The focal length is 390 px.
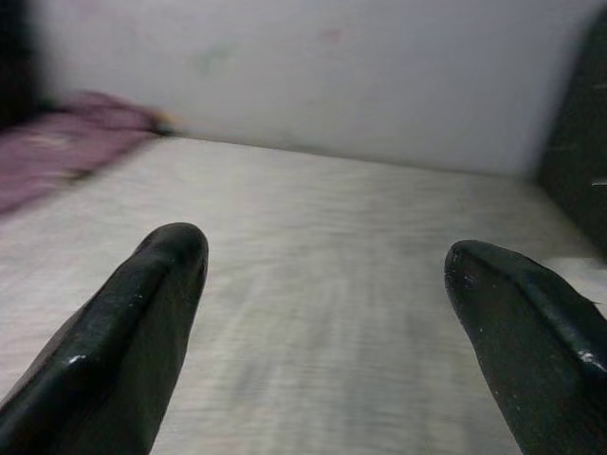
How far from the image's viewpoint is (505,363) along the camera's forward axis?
0.08m

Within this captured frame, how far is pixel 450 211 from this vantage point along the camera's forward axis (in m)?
0.98

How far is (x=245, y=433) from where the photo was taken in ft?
1.50

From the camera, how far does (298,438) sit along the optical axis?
45.6 cm

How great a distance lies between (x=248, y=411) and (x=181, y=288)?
0.46 metres

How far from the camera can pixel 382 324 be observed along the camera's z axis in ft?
2.08

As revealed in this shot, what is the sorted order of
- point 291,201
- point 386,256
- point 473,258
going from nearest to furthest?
point 473,258, point 386,256, point 291,201

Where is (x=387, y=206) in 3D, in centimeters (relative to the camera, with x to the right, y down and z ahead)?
(21.8, -5.4, 100.0)

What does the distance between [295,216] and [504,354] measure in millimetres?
854

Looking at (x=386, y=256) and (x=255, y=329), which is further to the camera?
(x=386, y=256)

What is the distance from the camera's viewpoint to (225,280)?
71.2 cm

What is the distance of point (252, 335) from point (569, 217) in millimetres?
836

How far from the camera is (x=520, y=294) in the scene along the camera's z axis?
71 millimetres

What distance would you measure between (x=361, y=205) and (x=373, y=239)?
159 mm

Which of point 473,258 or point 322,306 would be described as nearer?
point 473,258

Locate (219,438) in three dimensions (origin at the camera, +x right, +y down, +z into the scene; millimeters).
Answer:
(-102, 253, 451)

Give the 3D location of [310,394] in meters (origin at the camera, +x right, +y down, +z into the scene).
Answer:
(0.008, 0.226, 0.509)

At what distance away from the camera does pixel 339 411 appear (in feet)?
1.61

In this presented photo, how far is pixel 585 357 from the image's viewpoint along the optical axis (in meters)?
0.06

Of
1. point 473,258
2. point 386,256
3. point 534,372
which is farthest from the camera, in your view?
point 386,256

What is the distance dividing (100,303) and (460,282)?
8.2 centimetres

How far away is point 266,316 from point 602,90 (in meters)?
0.91

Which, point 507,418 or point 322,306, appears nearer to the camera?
point 507,418
